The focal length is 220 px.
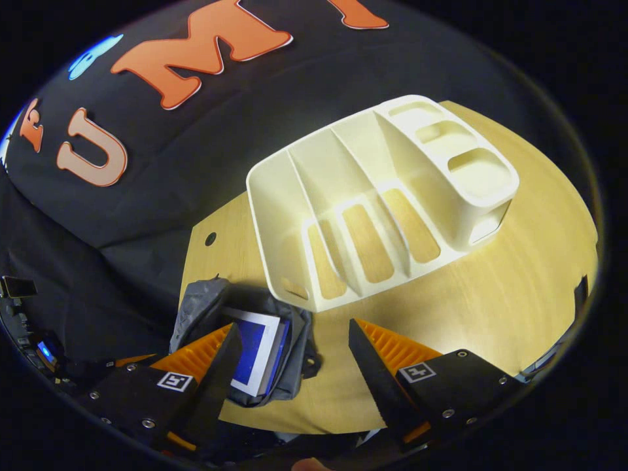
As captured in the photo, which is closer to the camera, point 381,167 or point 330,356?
point 330,356

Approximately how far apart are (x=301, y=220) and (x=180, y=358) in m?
0.38

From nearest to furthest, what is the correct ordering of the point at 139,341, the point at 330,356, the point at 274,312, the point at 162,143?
the point at 330,356 → the point at 274,312 → the point at 162,143 → the point at 139,341

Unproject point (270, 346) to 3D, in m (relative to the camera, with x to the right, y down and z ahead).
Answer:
(-0.061, 0.193, 0.276)

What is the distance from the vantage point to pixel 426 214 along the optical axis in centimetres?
32.8

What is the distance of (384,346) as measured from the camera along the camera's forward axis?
0.329 feet

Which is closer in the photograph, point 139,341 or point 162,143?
point 162,143

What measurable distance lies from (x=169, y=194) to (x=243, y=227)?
11.57 inches

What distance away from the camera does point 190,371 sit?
6.8 centimetres

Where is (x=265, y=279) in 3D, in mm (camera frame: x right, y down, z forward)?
(-101, 105, 422)

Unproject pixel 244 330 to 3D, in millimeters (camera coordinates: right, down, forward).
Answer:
(-116, 187, 316)

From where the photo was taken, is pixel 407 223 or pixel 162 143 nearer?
pixel 407 223

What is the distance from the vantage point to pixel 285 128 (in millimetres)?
484

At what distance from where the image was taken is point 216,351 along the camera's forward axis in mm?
94

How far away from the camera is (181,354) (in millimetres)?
82

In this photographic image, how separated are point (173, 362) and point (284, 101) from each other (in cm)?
55.9

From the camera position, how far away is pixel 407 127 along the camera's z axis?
24.4 cm

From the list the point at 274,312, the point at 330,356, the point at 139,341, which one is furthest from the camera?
the point at 139,341

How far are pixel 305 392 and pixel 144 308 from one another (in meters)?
0.85

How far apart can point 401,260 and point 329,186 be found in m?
0.20

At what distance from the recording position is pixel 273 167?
0.33 m

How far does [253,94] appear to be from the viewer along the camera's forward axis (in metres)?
0.37

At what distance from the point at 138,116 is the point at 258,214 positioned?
1.494 ft
